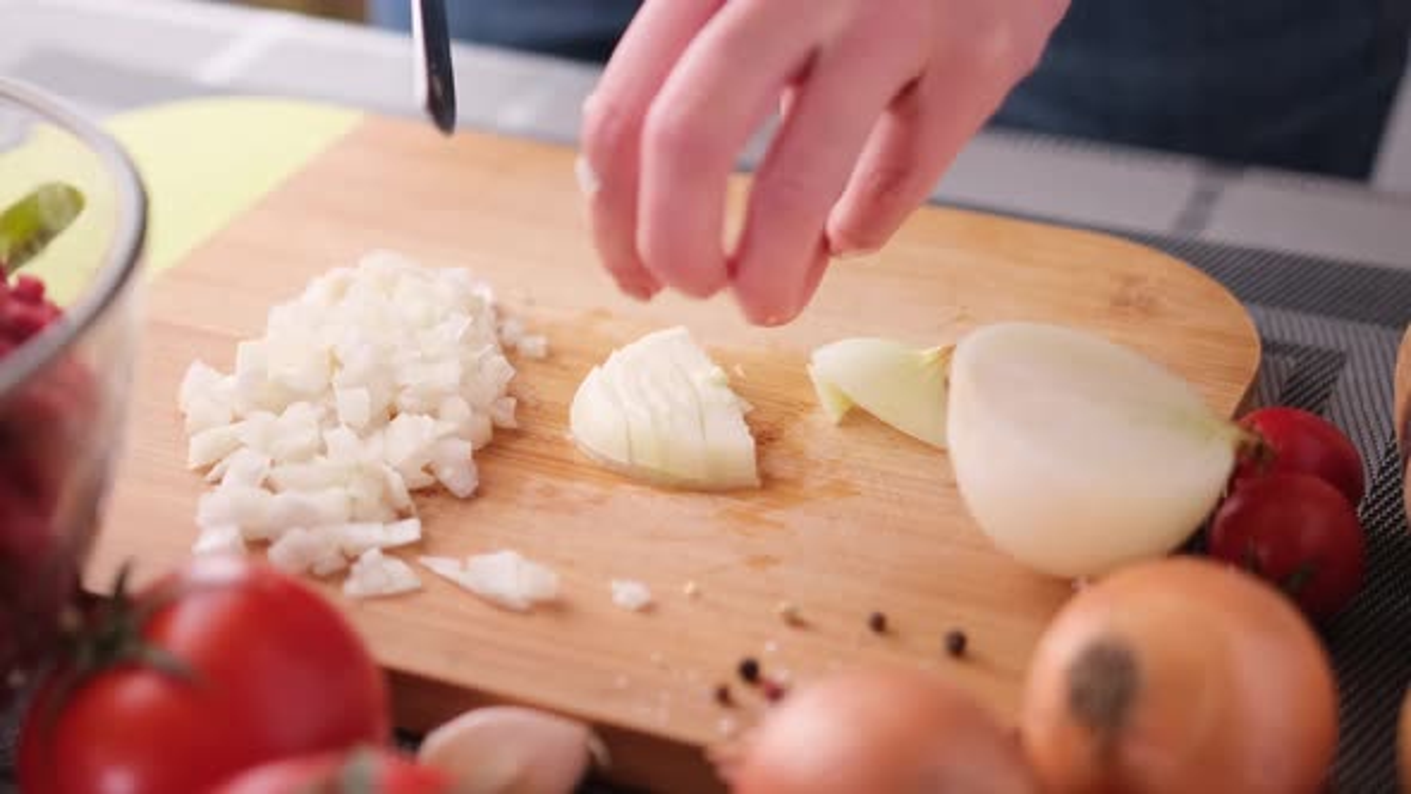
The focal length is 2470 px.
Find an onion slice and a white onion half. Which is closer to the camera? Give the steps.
Onion slice: pixel (666, 417), depth ≈ 67.7 cm
White onion half: pixel (1079, 448), depth ≈ 60.2 cm
Comparison: 60.2 < 67.7
Answer: white onion half
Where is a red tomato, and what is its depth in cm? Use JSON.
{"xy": [1295, 539], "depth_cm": 60.6}
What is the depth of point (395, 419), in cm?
67.7
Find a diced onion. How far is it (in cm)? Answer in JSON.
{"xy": [350, 419], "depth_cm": 67.2}
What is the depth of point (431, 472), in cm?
66.9
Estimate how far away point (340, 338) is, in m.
0.70
